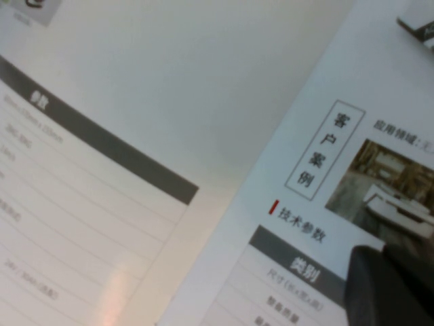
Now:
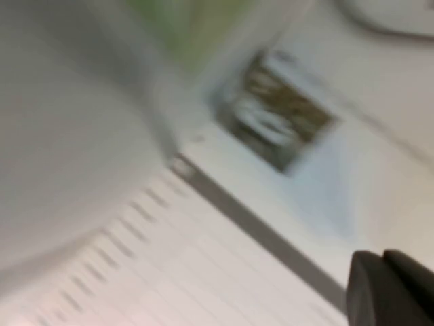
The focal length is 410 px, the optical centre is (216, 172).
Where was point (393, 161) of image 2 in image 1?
out of view
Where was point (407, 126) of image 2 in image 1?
out of view
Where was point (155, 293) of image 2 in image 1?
out of view
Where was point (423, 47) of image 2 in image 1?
out of view
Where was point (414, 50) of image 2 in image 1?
out of view
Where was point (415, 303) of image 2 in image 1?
on the gripper
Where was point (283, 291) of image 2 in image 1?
out of view
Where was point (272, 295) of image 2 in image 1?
out of view
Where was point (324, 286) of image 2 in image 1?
out of view
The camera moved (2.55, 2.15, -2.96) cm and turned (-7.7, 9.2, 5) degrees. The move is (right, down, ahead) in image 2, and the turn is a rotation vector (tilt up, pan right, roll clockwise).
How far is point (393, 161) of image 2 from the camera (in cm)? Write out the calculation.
Match in image 1: out of view, so can't triangulate
Depth ≈ 15.6 cm
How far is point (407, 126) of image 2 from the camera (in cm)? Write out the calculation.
Match in image 1: out of view, so can't triangulate
Depth ≈ 15.5 cm
